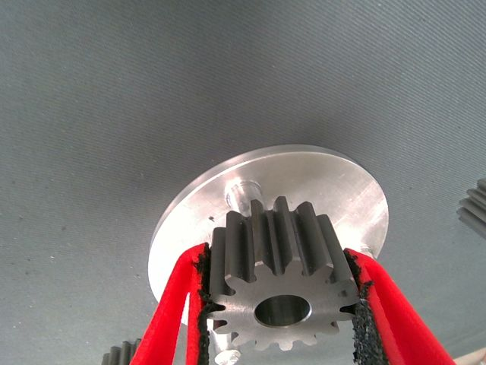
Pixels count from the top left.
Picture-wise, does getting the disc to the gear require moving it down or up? down
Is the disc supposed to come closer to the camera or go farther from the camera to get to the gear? closer
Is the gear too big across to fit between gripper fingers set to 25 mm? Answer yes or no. yes
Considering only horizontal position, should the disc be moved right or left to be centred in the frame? left
